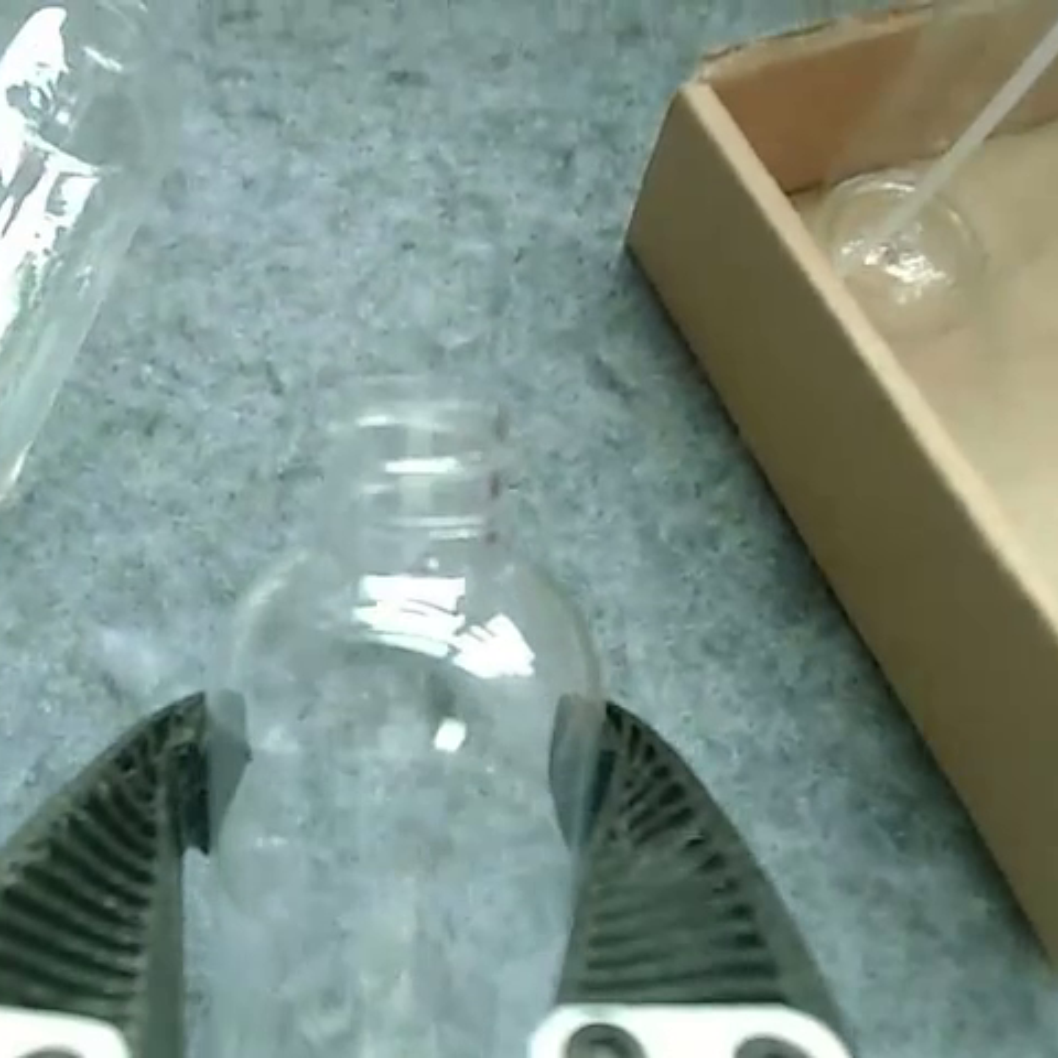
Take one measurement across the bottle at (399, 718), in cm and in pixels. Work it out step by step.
Real size ≈ 4.4 cm
Endpoints: (212, 718), (602, 718)
Size in the image = 602 − 212 = 390 px
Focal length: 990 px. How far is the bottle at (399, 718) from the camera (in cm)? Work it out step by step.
Depth = focal length × real size / size in the image = 990 × 4.4 / 390 = 11.2 cm
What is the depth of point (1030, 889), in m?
0.15
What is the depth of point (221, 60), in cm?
22.0
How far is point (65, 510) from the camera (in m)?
0.18
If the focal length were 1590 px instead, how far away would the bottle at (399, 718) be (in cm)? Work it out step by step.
Depth = focal length × real size / size in the image = 1590 × 4.4 / 390 = 17.9 cm
